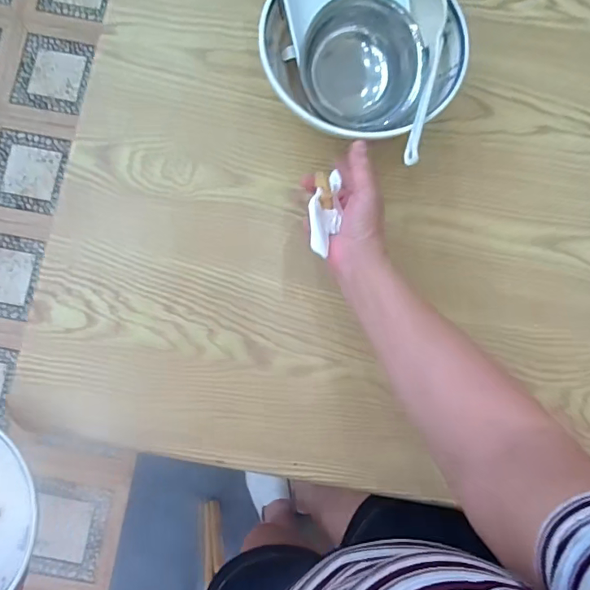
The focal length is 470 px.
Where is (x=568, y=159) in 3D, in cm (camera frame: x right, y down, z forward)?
(33.1, -16.7, 62.2)

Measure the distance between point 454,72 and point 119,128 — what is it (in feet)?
1.225

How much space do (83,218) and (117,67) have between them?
0.188 metres

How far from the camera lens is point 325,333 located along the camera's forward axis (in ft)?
1.770

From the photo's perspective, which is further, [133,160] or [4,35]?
[4,35]

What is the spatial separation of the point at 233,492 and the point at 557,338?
2.829 ft

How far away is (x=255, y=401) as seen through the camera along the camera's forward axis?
518 millimetres

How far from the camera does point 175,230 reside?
0.532 m

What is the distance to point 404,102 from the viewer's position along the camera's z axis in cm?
51.0

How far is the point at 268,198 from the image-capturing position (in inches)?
21.67

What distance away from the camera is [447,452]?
14.46 inches

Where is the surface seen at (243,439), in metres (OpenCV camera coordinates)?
(-0.057, 0.157, 0.508)

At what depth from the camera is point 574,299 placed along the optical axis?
577 mm

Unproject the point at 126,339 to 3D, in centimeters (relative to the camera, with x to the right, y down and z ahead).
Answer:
(-18.8, 5.0, 50.6)

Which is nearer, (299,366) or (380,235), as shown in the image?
(380,235)

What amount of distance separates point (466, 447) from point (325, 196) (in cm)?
25.6

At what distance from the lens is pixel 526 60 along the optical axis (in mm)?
635

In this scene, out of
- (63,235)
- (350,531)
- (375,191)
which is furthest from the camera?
(350,531)

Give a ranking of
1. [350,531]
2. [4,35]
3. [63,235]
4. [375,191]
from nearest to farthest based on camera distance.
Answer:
[375,191]
[63,235]
[350,531]
[4,35]

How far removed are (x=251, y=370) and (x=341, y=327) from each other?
4.44 inches

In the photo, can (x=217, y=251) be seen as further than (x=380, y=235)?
Yes

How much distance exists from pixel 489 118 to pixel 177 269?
1.402 ft

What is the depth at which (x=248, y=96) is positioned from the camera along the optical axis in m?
0.566
